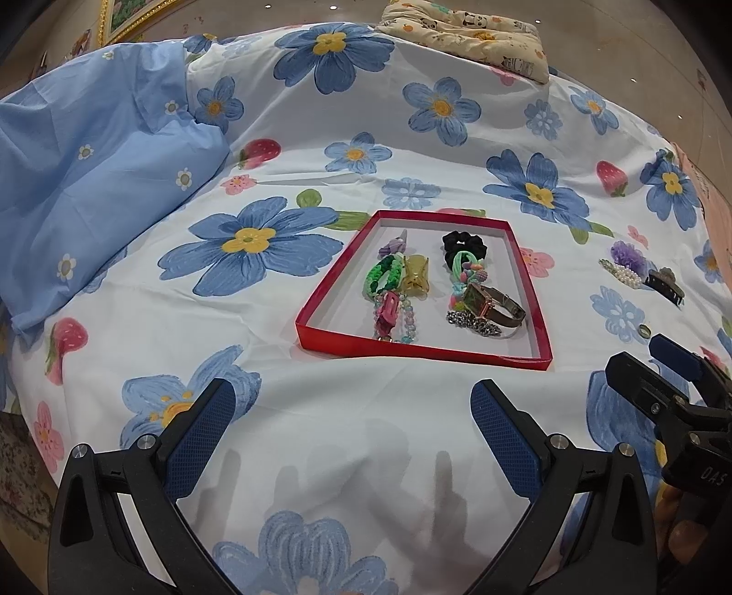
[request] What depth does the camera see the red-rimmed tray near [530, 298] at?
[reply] Maybe 0.241 metres.
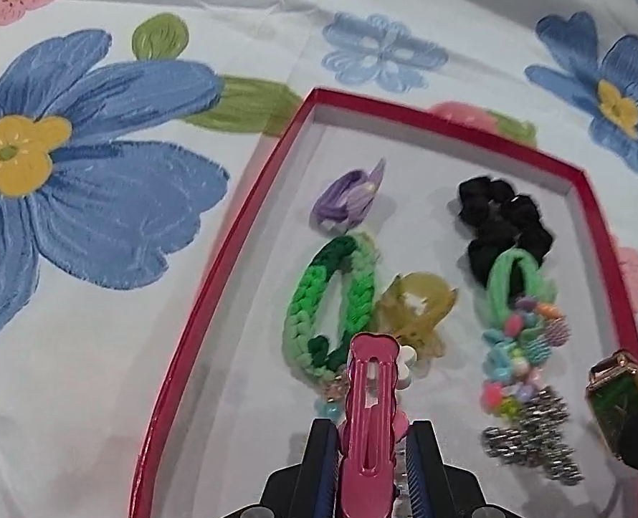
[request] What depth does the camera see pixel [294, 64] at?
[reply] Maybe 0.342 metres.
